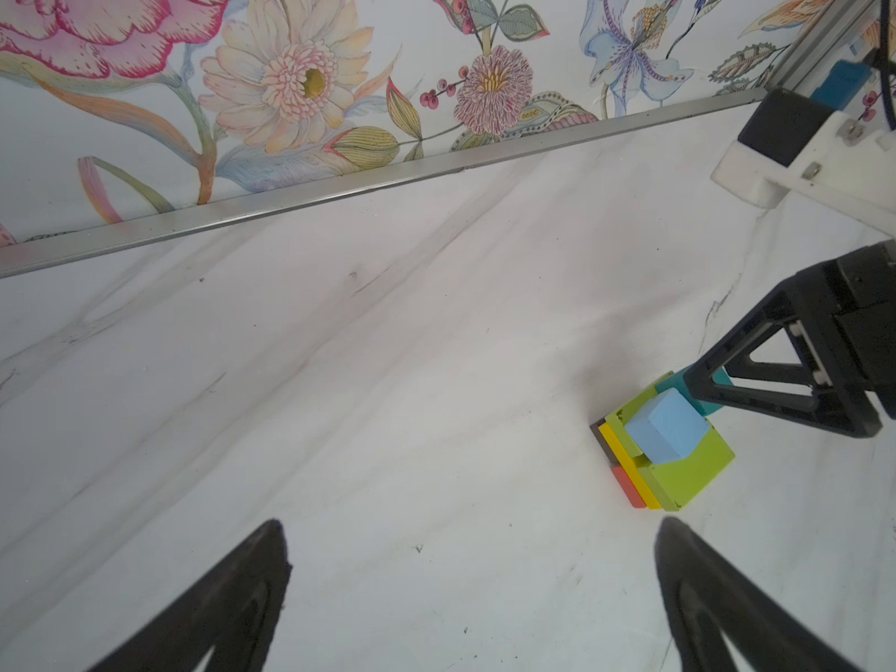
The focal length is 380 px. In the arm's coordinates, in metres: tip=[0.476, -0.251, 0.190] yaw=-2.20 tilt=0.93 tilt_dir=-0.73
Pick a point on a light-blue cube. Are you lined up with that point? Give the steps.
Light-blue cube: at (666, 428)
Where the gripper would land if lowered straight down: (433, 534)
Offset right in the image: about 0.133 m
Offset up in the image: about 0.052 m
Image right, in the arm's axes = (cos(yaw), sin(yaw)) = (cos(-2.20), sin(-2.20)) = (-0.589, -0.808)
Image up, in the arm's axes = (-sin(yaw), cos(yaw)) = (0.808, -0.589)
Move = offset right * image right + offset up * image up = 0.133 * (-0.589, -0.808) + 0.052 * (0.808, -0.589) = (-0.036, -0.138) m
Target = tip + move = (0.476, -0.251) + (-0.036, -0.138) = (0.440, -0.389) m
Distance to move = sqrt((-0.036)^2 + (-0.138)^2) = 0.143 m
Lined up (within 0.02 m)? 0.143 >= 0.02, so no
